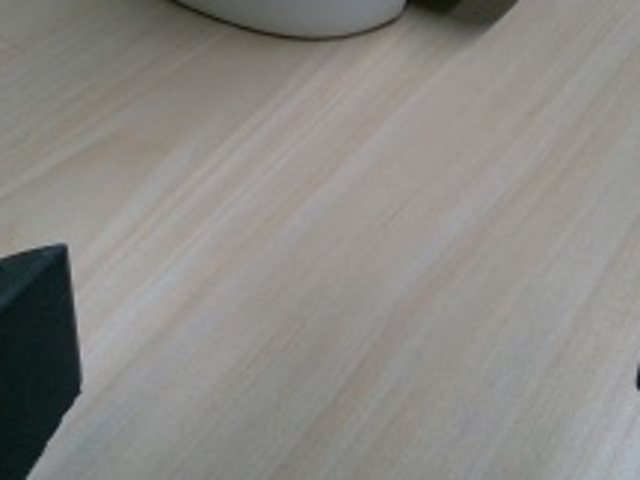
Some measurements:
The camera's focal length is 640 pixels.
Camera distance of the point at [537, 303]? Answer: Roughly 175 mm
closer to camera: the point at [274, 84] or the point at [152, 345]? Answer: The point at [152, 345]
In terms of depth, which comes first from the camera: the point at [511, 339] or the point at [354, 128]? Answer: The point at [511, 339]
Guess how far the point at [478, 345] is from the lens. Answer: Roughly 167 mm
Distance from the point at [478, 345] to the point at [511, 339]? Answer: Roughly 9 mm
